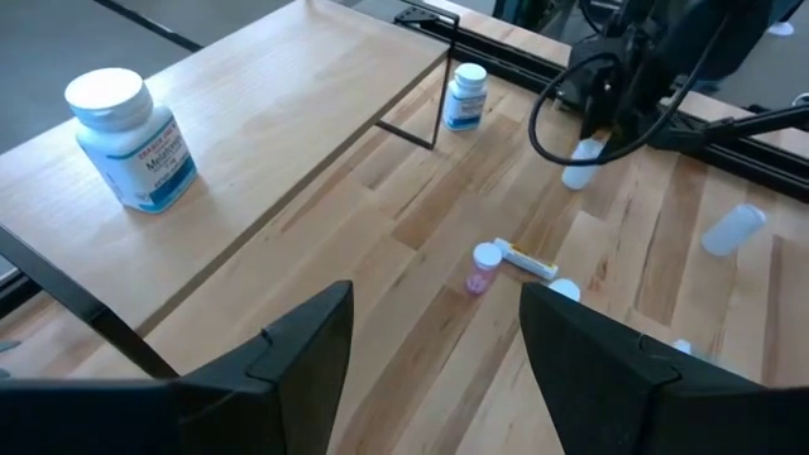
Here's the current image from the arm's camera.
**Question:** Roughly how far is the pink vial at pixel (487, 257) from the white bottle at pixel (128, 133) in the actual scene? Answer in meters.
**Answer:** 0.292 m

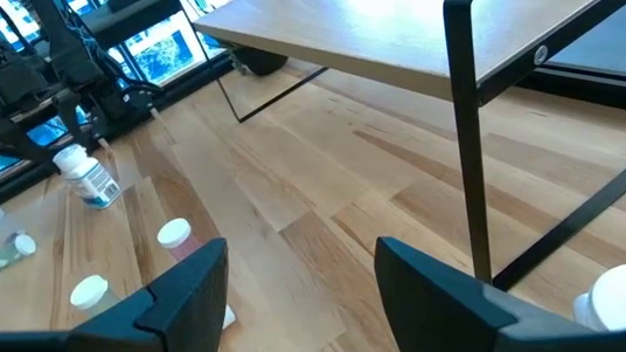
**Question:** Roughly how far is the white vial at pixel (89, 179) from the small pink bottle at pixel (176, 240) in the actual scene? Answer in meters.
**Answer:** 0.247 m

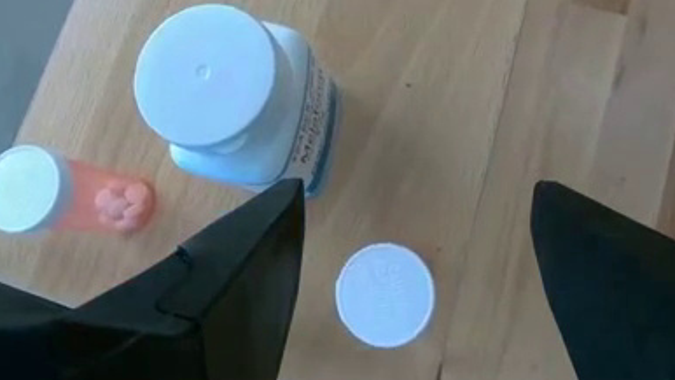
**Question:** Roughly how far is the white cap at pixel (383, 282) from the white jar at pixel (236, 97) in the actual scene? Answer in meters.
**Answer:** 0.061 m

